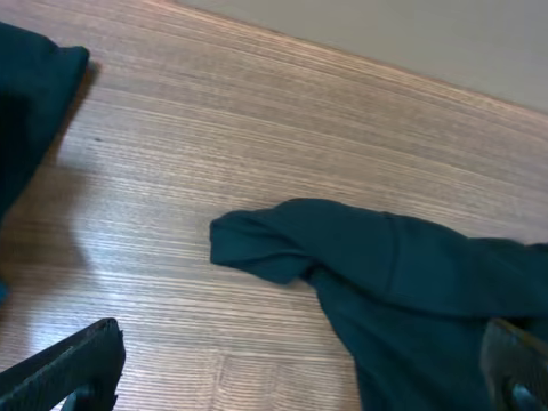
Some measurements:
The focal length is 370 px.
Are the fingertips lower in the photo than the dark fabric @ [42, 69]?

Yes.

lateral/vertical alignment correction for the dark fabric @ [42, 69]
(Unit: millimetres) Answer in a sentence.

For a straight-on approach to the dark fabric @ [42, 69], shift the end effector 190 millimeters left and 45 millimeters up.

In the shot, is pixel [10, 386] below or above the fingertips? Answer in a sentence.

In the shot, pixel [10, 386] is below the fingertips.

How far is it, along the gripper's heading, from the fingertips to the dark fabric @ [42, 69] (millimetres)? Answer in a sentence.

Counting only the direction the gripper points, the dark fabric @ [42, 69] is ahead of the jaw tips by 211 millimeters.

